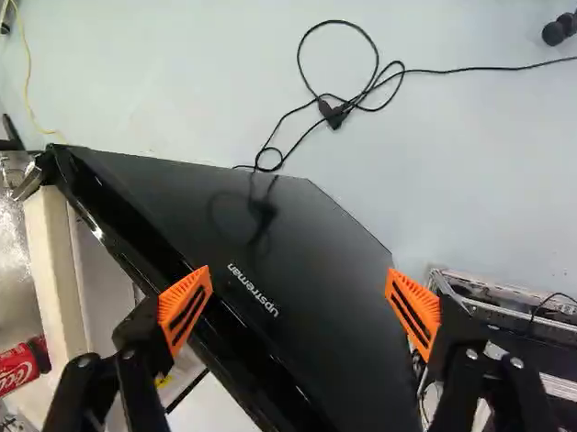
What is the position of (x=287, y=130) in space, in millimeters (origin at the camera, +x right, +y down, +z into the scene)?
(-5, -371, 974)

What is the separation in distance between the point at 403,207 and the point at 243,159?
746 mm

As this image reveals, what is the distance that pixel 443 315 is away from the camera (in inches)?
4.69

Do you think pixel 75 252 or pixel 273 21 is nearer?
pixel 75 252

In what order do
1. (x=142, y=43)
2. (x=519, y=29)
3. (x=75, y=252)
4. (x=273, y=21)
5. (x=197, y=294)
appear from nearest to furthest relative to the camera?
(x=197, y=294), (x=75, y=252), (x=519, y=29), (x=273, y=21), (x=142, y=43)

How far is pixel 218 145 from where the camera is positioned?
3.680 ft

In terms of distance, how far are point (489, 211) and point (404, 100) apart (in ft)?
1.61

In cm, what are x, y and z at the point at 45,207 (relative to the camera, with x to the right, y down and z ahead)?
(-25.2, -0.8, 23.2)

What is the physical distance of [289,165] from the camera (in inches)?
38.89

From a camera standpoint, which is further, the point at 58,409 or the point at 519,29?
the point at 519,29

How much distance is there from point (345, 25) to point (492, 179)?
2.544ft

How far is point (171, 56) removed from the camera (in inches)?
45.85

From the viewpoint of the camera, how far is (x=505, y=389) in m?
0.09

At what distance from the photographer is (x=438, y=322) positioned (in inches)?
4.46

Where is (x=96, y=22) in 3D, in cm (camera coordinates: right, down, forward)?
(-114.8, -116.3, 135.2)

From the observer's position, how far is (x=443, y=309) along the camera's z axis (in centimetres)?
12.3

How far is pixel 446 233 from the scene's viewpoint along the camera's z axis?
0.78 metres

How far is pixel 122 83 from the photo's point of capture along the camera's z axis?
4.336 ft

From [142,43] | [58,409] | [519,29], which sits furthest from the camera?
[142,43]

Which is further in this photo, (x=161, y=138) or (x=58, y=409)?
(x=161, y=138)

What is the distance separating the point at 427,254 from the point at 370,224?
9.29 inches

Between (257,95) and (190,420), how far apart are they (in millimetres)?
2009

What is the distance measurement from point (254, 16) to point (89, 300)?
1191 millimetres
